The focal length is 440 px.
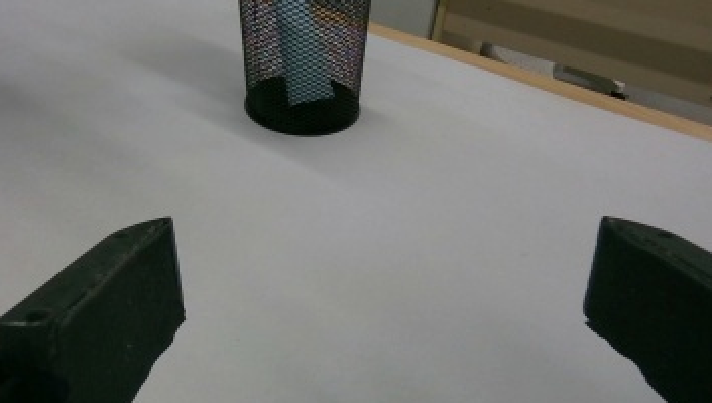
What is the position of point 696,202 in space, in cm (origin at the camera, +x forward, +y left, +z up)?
(27.9, -21.4, -0.1)

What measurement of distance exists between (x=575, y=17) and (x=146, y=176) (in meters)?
1.365

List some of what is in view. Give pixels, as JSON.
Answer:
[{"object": "black mesh cup", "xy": [307, 45]}]

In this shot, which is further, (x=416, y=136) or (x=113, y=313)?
(x=416, y=136)

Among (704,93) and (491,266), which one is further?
(704,93)

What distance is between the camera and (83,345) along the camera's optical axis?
0.061 meters

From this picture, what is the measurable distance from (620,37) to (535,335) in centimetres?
133.7

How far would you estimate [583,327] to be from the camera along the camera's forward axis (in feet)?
0.630

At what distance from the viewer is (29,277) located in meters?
0.179

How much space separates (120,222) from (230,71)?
0.619 feet

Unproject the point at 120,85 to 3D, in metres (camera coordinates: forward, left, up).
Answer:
(0.318, 0.174, 0.086)

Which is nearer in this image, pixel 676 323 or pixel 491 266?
pixel 676 323

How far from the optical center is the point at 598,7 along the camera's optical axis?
1.222m

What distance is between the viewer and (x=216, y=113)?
0.301 metres

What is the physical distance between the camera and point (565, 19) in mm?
1280

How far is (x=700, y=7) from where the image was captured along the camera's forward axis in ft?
3.621

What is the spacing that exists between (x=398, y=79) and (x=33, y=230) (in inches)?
11.22

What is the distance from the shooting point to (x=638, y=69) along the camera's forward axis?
124.9 cm
